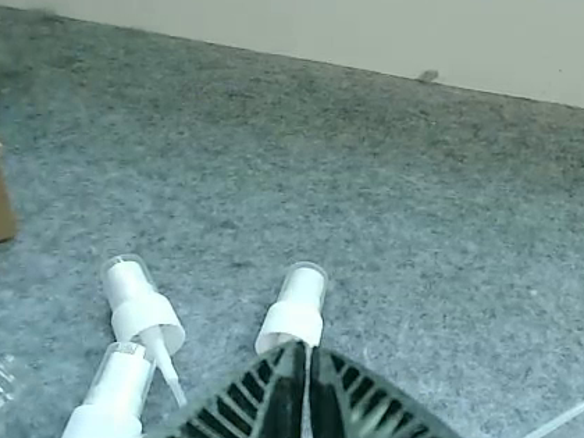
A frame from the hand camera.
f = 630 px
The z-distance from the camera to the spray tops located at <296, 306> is 238 mm.
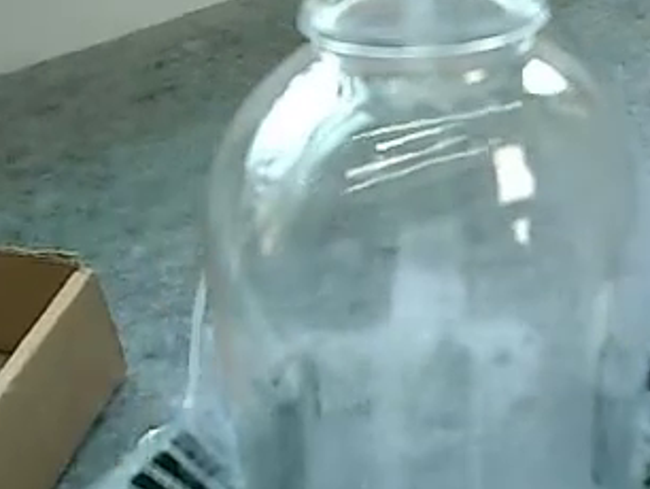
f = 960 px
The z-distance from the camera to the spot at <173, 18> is 502 mm.
